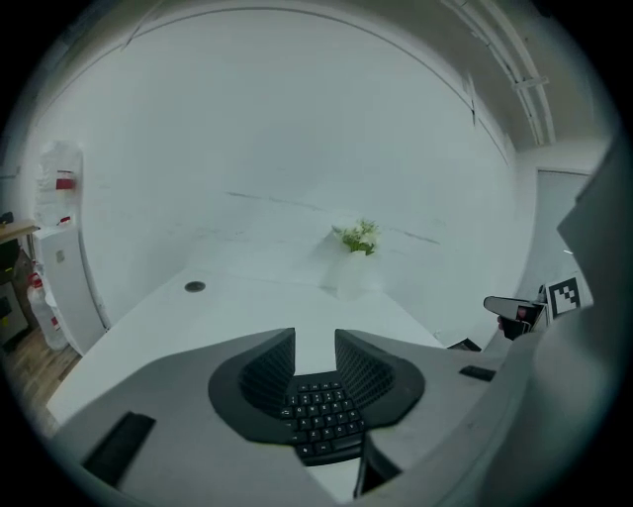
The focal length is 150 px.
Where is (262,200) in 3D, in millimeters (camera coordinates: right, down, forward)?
(-191, -185, 486)

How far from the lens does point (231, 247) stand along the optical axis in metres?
0.50

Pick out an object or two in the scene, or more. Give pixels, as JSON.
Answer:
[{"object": "keyboard", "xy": [318, 417]}]

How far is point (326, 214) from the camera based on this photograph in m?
0.54

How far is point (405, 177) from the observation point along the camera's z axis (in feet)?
1.87

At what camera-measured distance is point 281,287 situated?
0.54 meters

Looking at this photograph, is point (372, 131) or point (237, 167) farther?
point (372, 131)

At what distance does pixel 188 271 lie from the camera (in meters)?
0.46

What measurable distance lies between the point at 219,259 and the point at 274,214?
272 mm

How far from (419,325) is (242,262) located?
0.71m

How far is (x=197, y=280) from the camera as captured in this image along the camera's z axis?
16.98 inches

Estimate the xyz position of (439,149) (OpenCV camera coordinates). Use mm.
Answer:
(655, -563, 571)

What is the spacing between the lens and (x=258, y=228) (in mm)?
507

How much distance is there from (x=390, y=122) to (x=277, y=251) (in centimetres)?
73.8

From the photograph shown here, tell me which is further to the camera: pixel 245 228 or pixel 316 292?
pixel 316 292

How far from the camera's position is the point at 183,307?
0.31 m

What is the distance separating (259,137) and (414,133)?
698 mm
